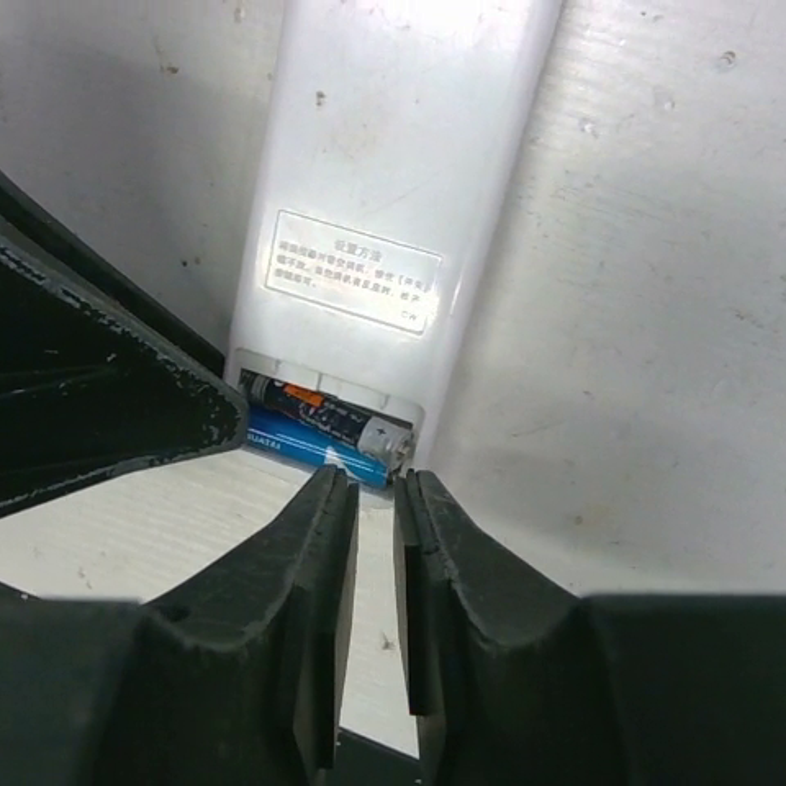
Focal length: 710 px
> Relative to the point where the closed fingertips meet, find the position of the faint rectangular label along the camera axes x right, y down, z forward. Give the answer in centimetres.
(-0.5, -4.5, 0.8)
